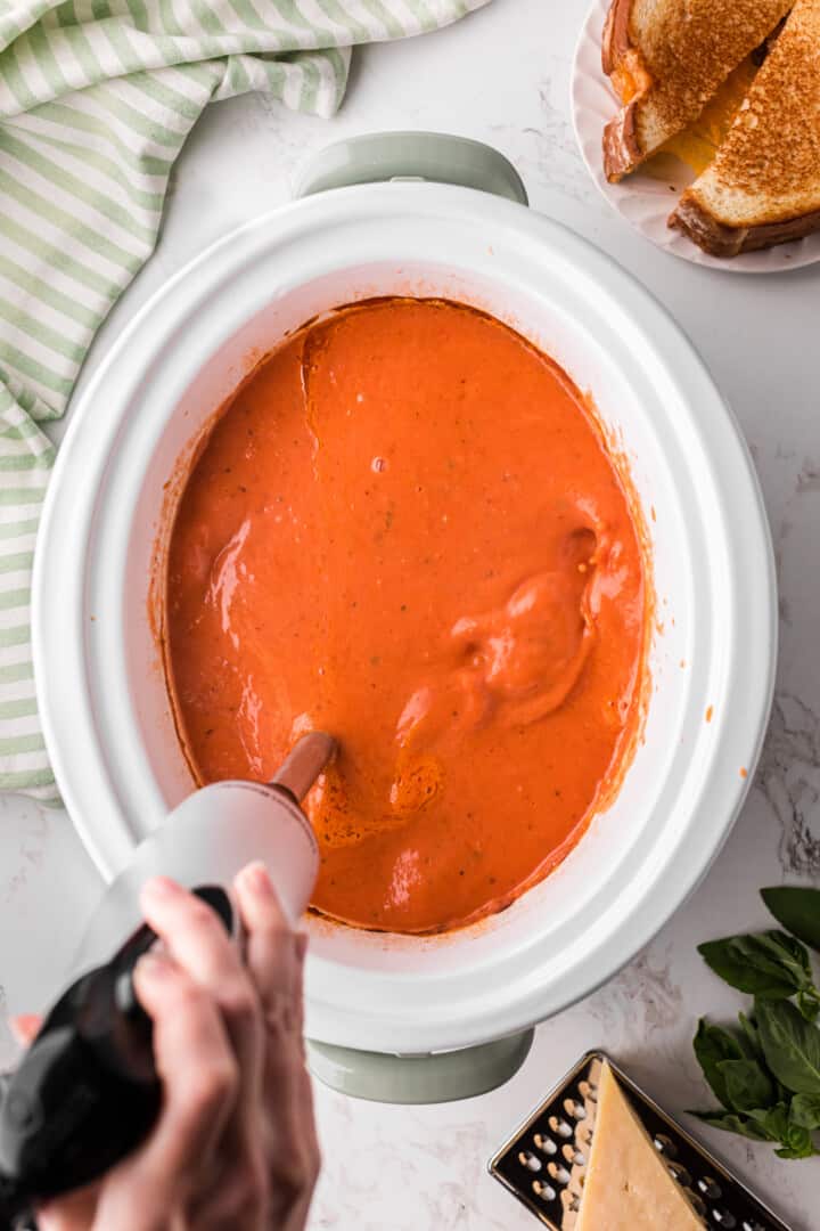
In terms of depth, which comes first from the camera: the slow cooker or the point at 626,1042?
Options: the slow cooker | the point at 626,1042
Answer: the slow cooker
How far away does the point at 818,467 sit from the point where this was shot?
Options: 143.7 centimeters | 231.2 centimeters | 89.3 centimeters
Answer: 89.3 centimeters
Would you say the point at 395,350 sits under 160 centimeters away from the camera?
Options: No | Yes
Answer: Yes
